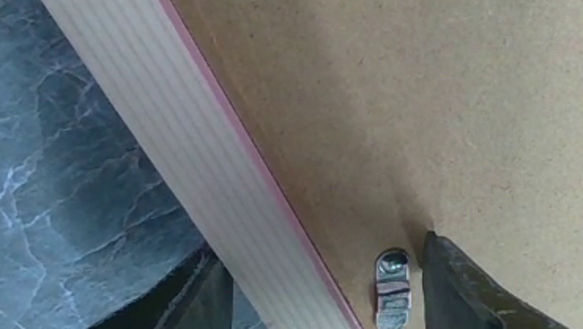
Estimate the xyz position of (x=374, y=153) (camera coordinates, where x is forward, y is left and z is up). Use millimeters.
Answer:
(146, -18, 2)

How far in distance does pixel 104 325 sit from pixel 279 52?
6.1 cm

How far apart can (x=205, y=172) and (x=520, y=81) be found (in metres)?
0.069

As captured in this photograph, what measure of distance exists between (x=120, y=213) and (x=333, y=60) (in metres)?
0.055

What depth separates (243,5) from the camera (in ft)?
0.413

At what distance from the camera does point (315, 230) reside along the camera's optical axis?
154mm

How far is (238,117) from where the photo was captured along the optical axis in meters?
0.133

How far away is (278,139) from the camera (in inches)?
5.56

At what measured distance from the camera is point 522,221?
162 mm

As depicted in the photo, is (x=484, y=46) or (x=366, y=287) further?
(x=366, y=287)

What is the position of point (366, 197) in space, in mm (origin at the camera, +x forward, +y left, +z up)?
(152, -17, -7)

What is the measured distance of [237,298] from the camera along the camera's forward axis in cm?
16.3

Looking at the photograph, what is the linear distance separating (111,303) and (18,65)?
5.9 cm

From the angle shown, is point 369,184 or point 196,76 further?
point 369,184

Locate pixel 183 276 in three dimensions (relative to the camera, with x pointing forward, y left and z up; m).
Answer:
(0.118, 0.018, -0.019)

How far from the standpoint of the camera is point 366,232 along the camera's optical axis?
0.513ft

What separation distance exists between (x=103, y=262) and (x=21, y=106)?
0.129 feet

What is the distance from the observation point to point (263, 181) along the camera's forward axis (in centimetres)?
13.9

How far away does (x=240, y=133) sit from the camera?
133mm

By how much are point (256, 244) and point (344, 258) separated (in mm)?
24

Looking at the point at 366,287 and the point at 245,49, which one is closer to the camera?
the point at 245,49
